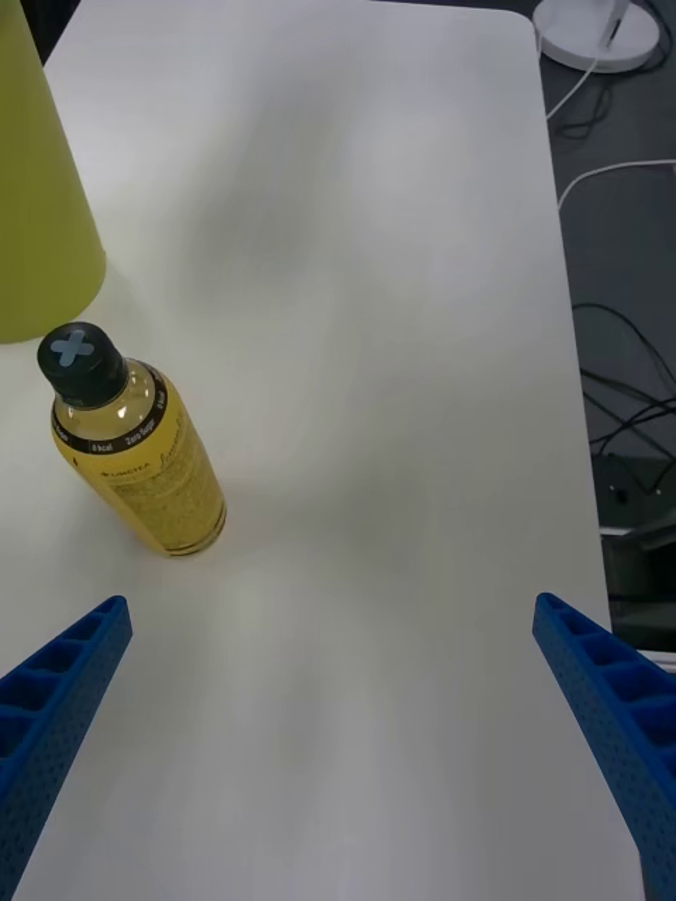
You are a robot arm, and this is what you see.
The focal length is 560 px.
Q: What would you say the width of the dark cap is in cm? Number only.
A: 2.9
